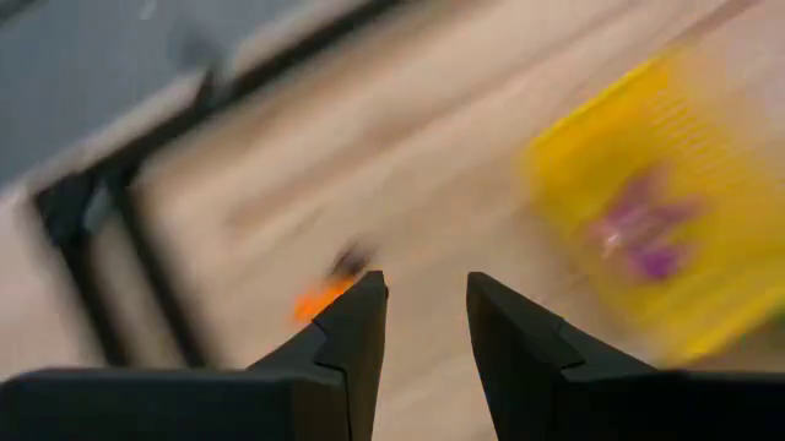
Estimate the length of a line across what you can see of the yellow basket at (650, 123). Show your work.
Actual span ≈ 13.9 cm
Edge pixels: (588, 272), (752, 158)
Span in the image = √((752 - 588)² + (272 - 158)²) = 200 px
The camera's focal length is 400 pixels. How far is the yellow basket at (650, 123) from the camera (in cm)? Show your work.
Distance = focal length × actual span / span in the image = 400 × 13.9 / 200 = 27.8 cm
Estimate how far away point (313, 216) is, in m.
0.28
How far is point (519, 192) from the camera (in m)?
0.28
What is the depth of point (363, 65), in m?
0.29
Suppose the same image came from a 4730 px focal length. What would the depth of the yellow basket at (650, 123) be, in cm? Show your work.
Distance = focal length × actual span / span in the image = 4730 × 13.9 / 200 = 328.7 cm
